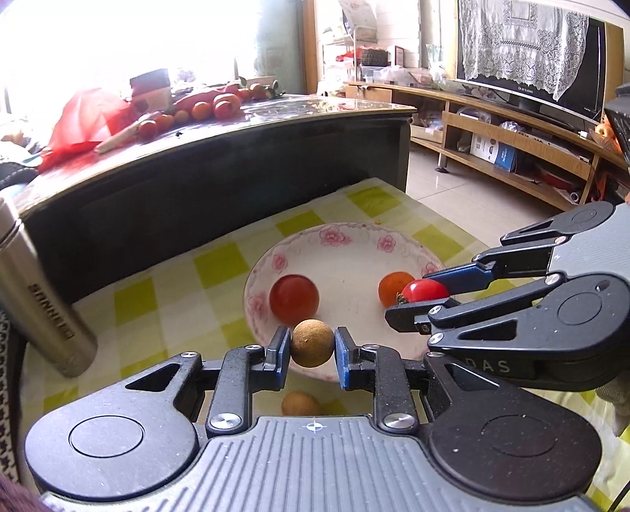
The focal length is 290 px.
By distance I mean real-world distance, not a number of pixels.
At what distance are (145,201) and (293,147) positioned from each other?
191 millimetres

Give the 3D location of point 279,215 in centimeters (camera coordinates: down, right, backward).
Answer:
(-6.7, -4.7, -38.8)

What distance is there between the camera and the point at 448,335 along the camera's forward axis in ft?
0.36

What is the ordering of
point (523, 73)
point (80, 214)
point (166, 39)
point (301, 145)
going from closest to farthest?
point (80, 214)
point (301, 145)
point (523, 73)
point (166, 39)

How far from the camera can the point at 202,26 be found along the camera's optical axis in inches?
69.71

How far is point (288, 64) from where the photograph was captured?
2394mm

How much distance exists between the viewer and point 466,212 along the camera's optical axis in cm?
100.3

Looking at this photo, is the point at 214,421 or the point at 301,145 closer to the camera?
the point at 214,421

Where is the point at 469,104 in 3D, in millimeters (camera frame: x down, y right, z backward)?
(-699, 675, -1008)

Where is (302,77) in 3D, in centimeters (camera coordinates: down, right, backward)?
(-189.5, -12.1, -252.3)

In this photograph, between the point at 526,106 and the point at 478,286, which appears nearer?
the point at 478,286

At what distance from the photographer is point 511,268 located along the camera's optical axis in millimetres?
147

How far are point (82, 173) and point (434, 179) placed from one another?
4.367 feet

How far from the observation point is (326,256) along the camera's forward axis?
31.1 centimetres

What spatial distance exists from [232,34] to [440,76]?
6.268 feet

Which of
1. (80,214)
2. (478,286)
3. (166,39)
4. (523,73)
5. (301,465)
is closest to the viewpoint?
(301,465)

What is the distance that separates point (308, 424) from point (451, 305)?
0.11 meters

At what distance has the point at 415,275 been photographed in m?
0.28

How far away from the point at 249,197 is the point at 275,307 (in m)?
0.18

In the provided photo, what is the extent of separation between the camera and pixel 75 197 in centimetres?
22.4

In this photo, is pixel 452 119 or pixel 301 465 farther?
pixel 452 119

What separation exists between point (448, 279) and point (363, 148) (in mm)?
297

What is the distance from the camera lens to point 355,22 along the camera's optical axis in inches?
58.31
